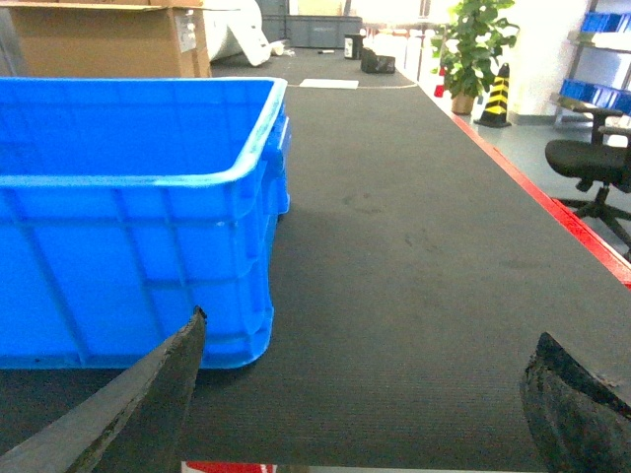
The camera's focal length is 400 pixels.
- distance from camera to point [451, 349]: 34.7 cm
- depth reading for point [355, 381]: 31.7 cm
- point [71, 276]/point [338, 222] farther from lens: Point [338, 222]
